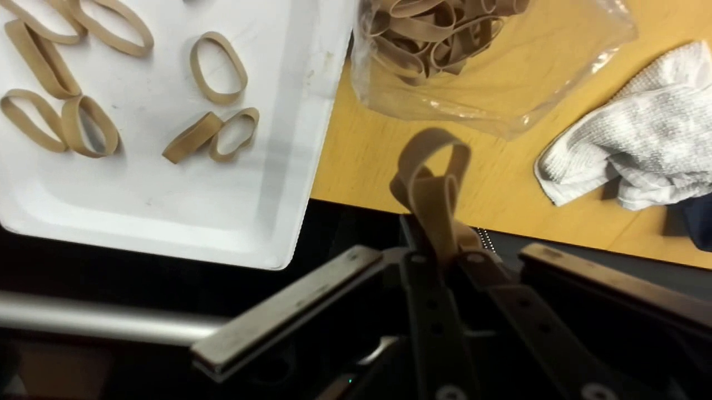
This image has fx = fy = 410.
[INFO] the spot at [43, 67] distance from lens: 28.7 centimeters.
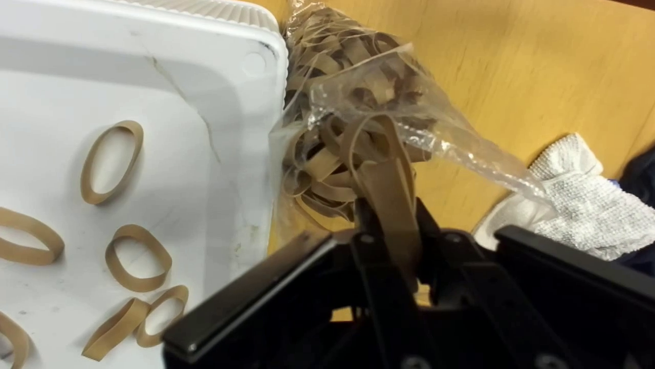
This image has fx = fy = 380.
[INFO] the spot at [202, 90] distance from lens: 21.8 centimeters.
